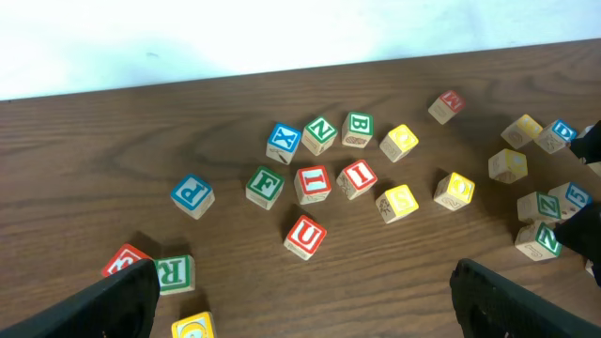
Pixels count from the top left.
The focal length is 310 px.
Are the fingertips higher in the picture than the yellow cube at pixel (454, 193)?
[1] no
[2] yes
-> [1]
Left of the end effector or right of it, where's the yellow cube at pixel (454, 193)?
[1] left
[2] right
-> [2]
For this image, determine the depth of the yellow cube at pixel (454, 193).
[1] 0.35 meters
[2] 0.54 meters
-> [1]
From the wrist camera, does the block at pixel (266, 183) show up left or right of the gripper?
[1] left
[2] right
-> [1]
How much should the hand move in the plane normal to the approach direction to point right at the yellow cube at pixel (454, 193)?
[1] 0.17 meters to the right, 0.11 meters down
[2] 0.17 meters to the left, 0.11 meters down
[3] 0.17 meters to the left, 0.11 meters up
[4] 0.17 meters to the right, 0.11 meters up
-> [1]
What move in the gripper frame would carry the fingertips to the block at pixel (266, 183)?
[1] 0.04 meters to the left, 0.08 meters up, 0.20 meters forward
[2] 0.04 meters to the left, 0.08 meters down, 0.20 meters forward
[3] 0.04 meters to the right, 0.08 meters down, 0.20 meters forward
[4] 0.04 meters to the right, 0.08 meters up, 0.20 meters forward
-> [2]
